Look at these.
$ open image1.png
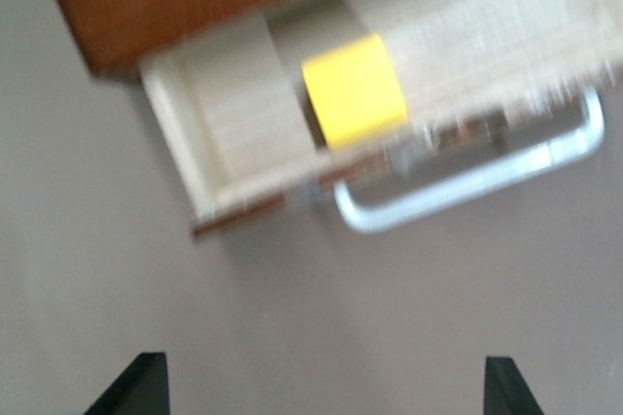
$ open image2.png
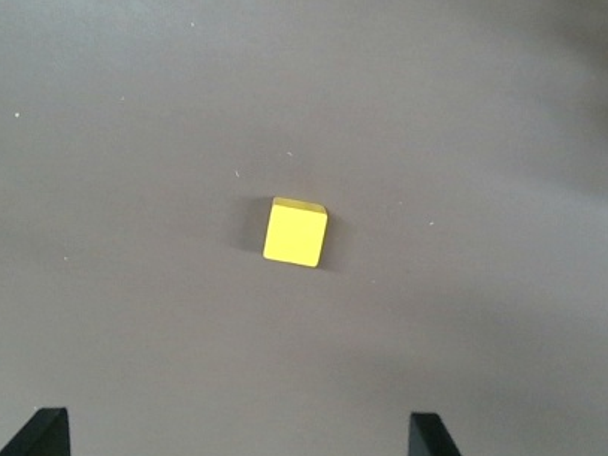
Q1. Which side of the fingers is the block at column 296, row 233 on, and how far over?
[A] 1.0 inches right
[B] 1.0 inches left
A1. [A] 1.0 inches right

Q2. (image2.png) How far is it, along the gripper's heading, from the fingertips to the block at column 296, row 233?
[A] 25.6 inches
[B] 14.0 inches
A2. [B] 14.0 inches

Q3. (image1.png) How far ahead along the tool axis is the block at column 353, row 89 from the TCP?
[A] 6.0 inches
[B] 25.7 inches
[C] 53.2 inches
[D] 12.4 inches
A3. [A] 6.0 inches

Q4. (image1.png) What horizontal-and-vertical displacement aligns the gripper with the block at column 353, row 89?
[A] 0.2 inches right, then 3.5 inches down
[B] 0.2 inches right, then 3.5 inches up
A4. [B] 0.2 inches right, then 3.5 inches up

